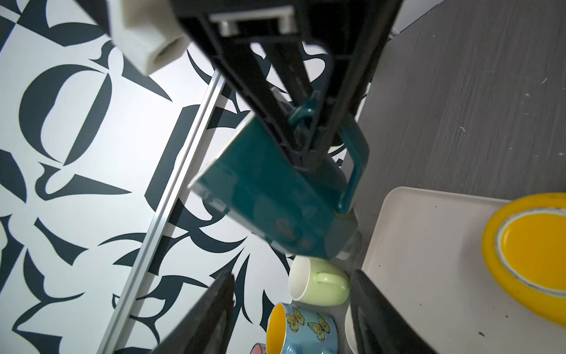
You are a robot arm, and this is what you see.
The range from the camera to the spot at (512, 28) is 0.298 meters.
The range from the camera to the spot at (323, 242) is 0.140 meters.
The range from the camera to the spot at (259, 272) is 0.584 meters.
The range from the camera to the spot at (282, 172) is 0.109 meters.
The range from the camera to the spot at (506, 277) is 0.143 meters.
